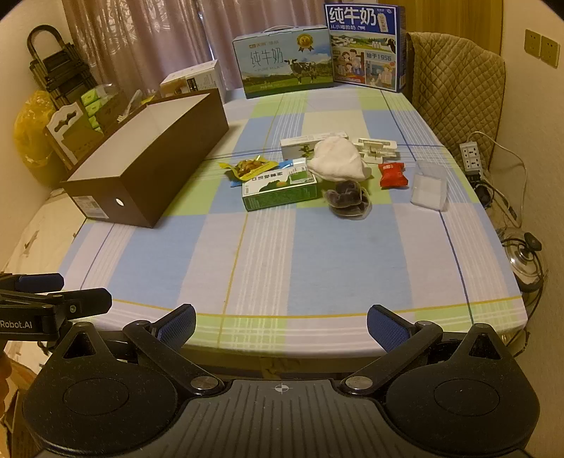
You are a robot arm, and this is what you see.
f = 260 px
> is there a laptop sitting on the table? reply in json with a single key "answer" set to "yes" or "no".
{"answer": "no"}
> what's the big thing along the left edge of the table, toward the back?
an open brown box
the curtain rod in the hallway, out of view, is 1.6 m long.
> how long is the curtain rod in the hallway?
the curtain rod in the hallway is 1.6 m long.
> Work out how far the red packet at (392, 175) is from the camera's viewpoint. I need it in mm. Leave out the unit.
372
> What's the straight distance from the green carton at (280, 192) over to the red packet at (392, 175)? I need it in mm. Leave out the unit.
175
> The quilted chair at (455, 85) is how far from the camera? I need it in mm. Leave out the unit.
610
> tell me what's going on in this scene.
a table with a striped or checked cloth has a bunch of small packets and boxes grouped toward its far half, with bigger boxes behind them. there's a curtain at the back, a quilted brown chair on the right and some cables by the wall. black gripper parts show along the bottom and left of the view.
